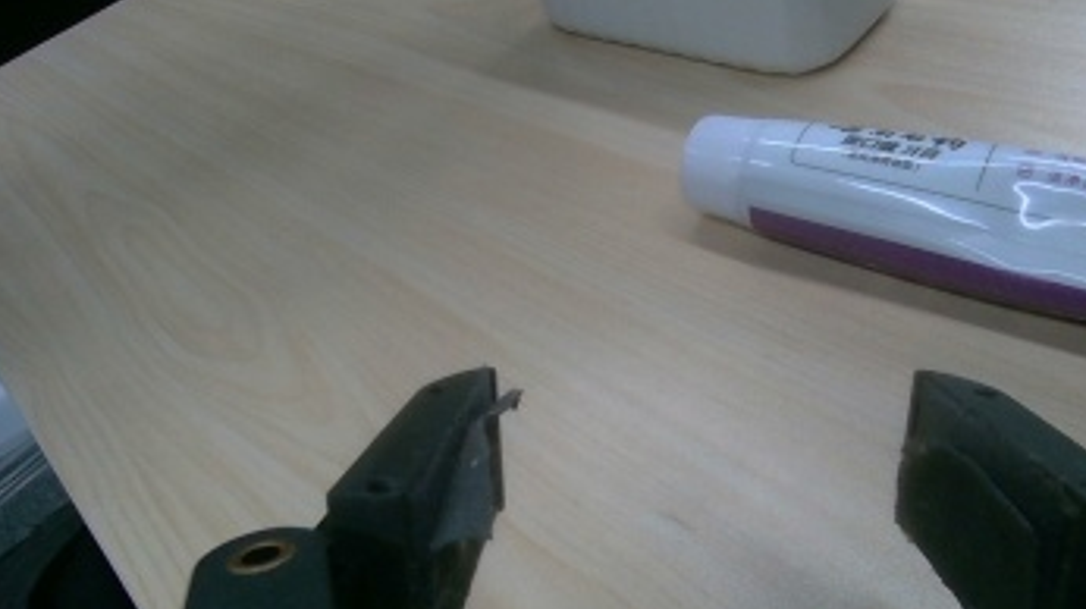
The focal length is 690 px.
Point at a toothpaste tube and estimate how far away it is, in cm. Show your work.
Pixel: (1012, 211)
Endpoints: (985, 298), (1013, 150)
Size in the image = √((1013 − 985)² + (298 − 150)²) = 151 px
Physical size ≈ 3.4 cm
Distance from the camera = focal length × physical size ÷ size in the image = 690 × 3.4 ÷ 151 = 15.5 cm
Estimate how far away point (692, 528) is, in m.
0.151
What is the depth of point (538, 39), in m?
0.298
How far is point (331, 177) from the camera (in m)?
0.268
